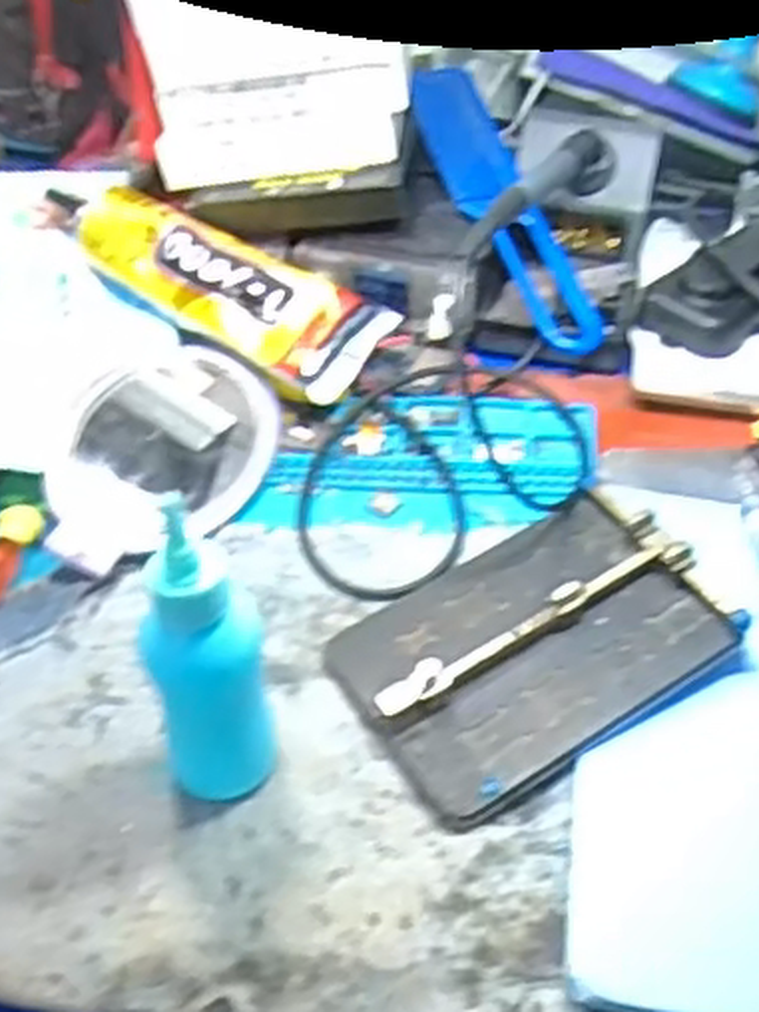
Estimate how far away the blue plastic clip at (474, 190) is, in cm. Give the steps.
Edges: (423, 68), (580, 357)
Actual size ≈ 15.7 cm
Size in pixels = √((580 - 423)² + (357 - 68)²) = 329 px
Focal length ≈ 1150 px
Distance from the camera = focal length · actual size / size in pixels = 1150 · 15.7 / 329 = 54.9 cm
